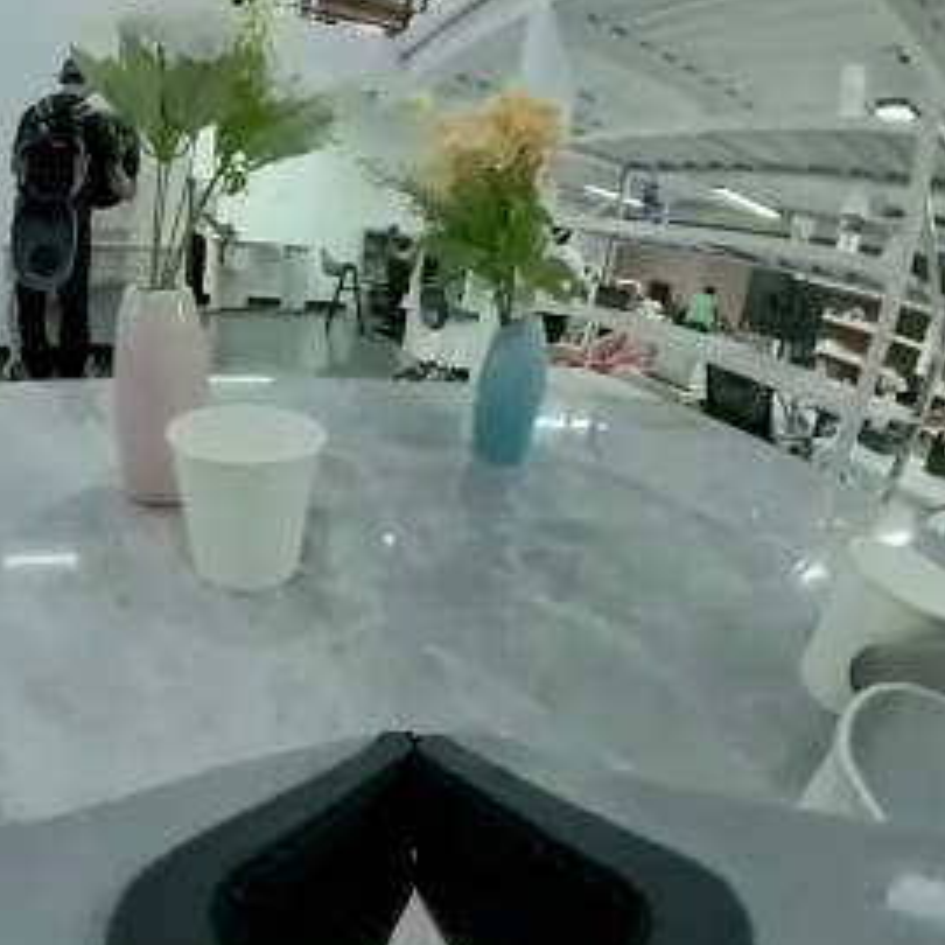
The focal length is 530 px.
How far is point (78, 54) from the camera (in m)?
0.231
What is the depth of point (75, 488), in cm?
30.8
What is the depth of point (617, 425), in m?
0.625
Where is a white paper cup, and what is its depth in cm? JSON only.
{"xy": [243, 456], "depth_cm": 23.4}
